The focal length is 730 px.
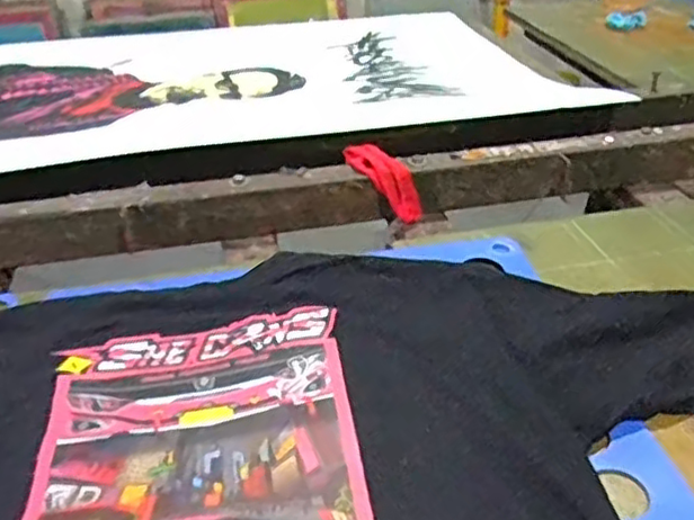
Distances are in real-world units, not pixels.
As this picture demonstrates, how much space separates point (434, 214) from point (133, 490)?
47.8cm

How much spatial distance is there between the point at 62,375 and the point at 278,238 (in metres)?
0.304

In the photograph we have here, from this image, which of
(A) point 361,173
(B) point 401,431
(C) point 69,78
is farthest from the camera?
(C) point 69,78

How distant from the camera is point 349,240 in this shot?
32.47 inches

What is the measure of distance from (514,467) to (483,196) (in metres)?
0.436

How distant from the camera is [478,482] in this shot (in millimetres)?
455

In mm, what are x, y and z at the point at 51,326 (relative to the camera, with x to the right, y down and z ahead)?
(-250, 57, 625)

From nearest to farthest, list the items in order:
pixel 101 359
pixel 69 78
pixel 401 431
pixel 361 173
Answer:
pixel 401 431, pixel 101 359, pixel 361 173, pixel 69 78

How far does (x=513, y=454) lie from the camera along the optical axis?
18.37 inches

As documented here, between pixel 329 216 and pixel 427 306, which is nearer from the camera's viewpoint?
pixel 427 306

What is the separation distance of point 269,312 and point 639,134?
50.8 centimetres

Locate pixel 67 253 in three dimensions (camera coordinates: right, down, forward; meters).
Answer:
(-0.294, -0.007, 0.776)

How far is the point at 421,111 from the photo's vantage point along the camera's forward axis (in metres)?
1.023

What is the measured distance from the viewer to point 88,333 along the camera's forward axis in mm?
620

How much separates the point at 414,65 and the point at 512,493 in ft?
3.109

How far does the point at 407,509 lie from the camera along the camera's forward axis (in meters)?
0.450

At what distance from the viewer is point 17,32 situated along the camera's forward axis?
261.7 cm

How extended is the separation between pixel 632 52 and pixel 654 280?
0.913m

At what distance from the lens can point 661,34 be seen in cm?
142.2

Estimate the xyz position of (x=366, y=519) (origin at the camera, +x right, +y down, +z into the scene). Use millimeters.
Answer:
(12, 160, 447)

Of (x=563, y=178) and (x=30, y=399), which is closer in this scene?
(x=30, y=399)

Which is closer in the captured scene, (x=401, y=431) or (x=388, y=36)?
(x=401, y=431)

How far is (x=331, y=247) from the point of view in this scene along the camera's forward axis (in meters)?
0.822
